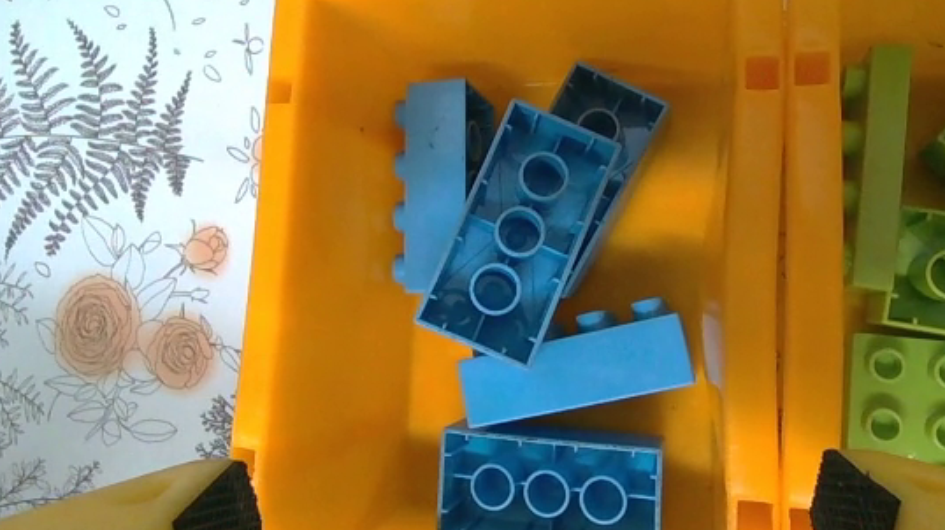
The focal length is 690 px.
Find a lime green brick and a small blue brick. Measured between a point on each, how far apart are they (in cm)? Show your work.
Lime green brick: at (914, 385), depth ≈ 18.2 cm
Small blue brick: at (610, 362), depth ≈ 18.3 cm
Difference in the image plane ≈ 8.2 cm
Depth difference = 18.3 − 18.2 = 0.1 cm
Distance = √(difference in the image plane² + depth difference²) = √(8.2² + 0.1²) = 8.2 cm
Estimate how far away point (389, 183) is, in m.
0.207
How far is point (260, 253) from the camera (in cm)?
16.3
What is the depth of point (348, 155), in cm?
18.7
